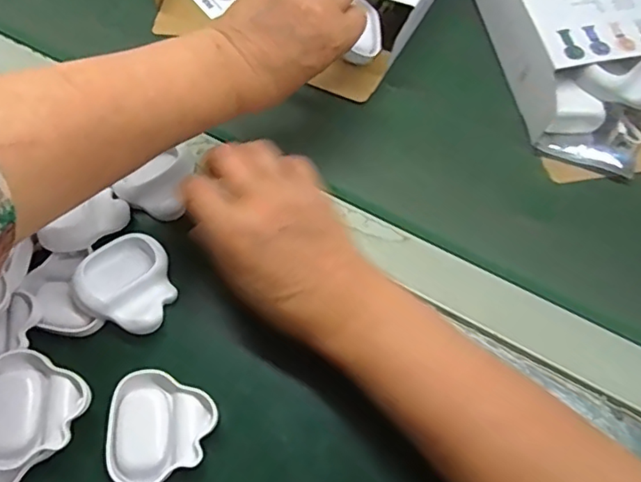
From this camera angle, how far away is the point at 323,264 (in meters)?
0.309

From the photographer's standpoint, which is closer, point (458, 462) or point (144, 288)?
point (458, 462)

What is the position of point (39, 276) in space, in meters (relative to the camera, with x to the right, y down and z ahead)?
(-0.191, 0.024, 0.364)

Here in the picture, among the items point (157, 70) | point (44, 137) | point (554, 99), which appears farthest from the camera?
point (554, 99)

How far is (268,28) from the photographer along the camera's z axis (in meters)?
0.338

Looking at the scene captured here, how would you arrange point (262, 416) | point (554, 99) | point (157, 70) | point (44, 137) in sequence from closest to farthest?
point (44, 137) < point (157, 70) < point (262, 416) < point (554, 99)

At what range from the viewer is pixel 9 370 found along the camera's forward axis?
325 mm

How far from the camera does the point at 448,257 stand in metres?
0.381

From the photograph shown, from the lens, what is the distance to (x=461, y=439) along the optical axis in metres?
0.276

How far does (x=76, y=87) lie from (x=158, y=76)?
45 millimetres

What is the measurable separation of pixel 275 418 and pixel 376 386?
0.245ft

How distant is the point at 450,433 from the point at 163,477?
0.532 feet

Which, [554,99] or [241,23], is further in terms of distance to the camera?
[554,99]

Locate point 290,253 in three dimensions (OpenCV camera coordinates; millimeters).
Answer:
(-17, 7, 308)

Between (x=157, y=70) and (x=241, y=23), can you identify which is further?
(x=241, y=23)

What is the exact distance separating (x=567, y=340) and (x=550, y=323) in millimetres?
14

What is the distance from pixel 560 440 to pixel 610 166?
0.224m

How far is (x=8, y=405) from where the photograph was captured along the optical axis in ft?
1.047

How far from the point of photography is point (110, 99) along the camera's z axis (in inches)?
11.08

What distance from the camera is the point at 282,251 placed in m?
0.307

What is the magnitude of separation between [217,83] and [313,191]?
8.7cm

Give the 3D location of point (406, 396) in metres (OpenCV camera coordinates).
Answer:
(0.044, 0.079, 0.289)

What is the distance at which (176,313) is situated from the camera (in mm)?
367
